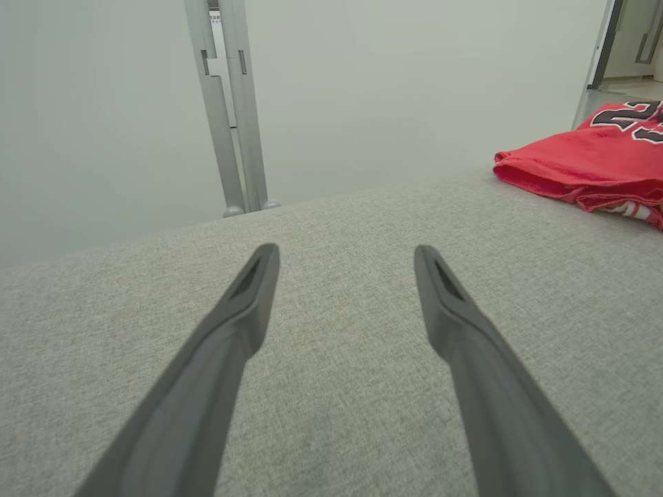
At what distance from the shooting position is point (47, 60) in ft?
1.418

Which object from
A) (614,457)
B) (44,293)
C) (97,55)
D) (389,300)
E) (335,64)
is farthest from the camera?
(335,64)

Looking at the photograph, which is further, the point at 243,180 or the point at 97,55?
the point at 243,180

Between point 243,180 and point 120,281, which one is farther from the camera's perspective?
point 243,180

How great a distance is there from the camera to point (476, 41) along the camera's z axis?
0.694 metres

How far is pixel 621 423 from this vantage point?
138mm

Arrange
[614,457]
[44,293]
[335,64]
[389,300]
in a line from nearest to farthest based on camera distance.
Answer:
[614,457], [389,300], [44,293], [335,64]

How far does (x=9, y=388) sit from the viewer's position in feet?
0.523

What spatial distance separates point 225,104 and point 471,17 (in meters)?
0.532

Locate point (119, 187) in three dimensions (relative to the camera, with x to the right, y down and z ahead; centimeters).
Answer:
(-34.6, -10.0, 54.5)

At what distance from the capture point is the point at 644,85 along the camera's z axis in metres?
3.524

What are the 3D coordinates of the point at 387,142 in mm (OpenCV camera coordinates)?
(121, -229, 716)

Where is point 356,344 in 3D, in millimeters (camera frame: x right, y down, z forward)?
(13, 50, 176)

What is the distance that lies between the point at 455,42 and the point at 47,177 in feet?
2.545

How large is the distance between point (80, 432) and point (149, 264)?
0.132 metres

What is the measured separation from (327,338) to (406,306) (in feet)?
0.169

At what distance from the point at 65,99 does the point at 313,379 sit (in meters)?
0.547

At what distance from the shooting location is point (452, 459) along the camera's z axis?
130 millimetres

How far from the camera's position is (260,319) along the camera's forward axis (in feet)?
0.277

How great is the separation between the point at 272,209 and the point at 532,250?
0.231 m

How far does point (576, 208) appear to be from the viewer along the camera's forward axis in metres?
0.306

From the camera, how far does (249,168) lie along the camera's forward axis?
24.27 inches

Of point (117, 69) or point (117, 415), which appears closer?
point (117, 415)
